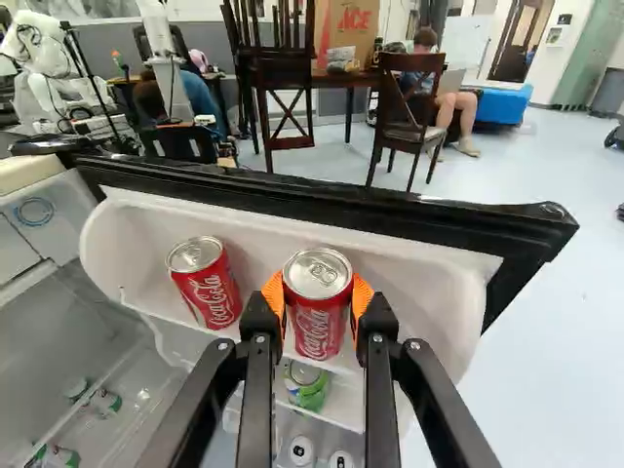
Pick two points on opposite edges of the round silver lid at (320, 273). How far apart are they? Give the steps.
Real size ≈ 5.4 cm
Edges: (283, 273), (351, 273)
Apparent size = 351 − 283 = 68 px
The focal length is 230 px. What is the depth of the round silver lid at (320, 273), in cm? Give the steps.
Distance = focal length × real size ÷ apparent size = 230 × 5.4 ÷ 68 = 18.3 cm
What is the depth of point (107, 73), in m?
2.40
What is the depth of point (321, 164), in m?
2.40
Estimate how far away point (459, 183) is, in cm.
210.0
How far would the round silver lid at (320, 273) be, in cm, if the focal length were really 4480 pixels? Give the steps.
Distance = focal length × real size ÷ apparent size = 4480 × 5.4 ÷ 68 = 355.8 cm
